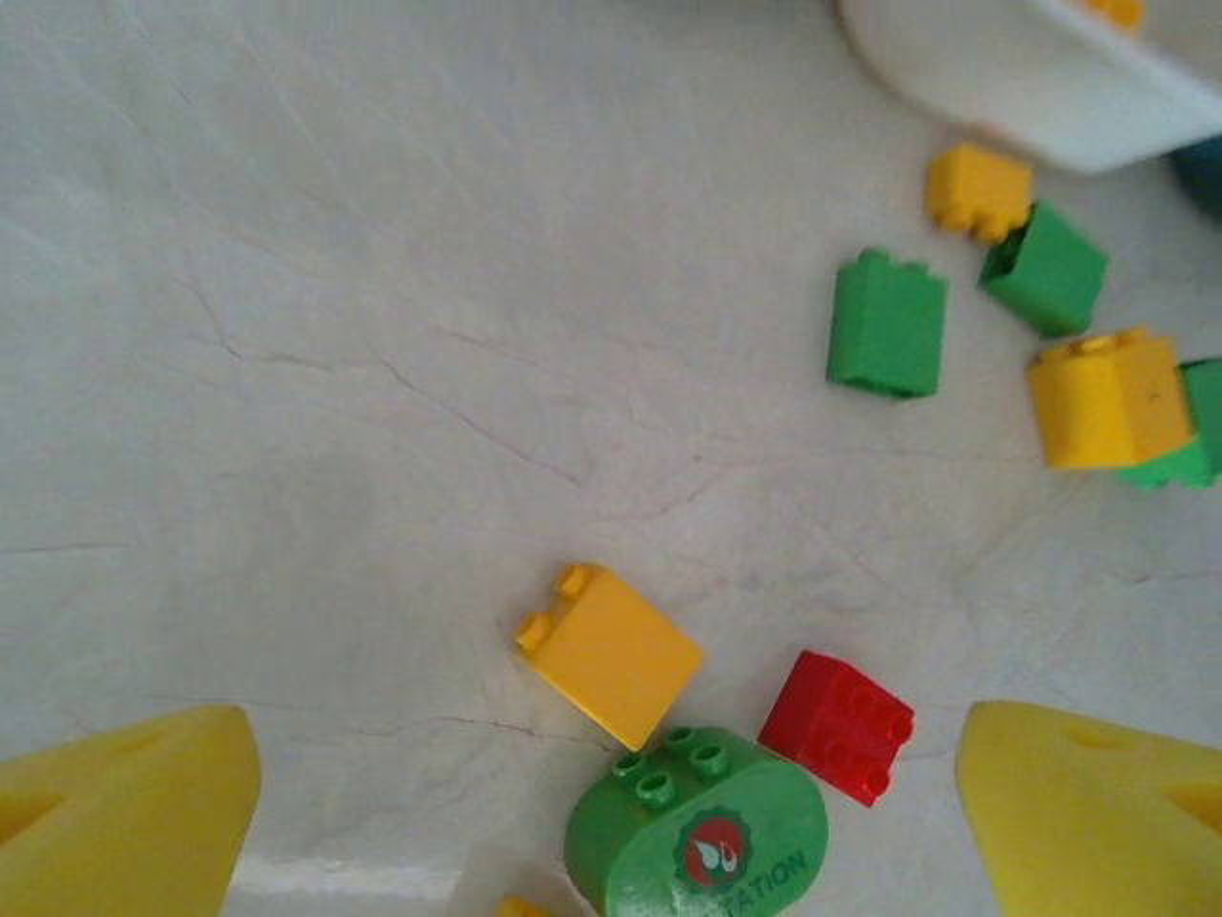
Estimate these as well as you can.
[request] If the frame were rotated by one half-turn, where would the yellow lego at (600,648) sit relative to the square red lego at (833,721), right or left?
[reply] right
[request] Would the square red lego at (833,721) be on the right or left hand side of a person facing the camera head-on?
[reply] left
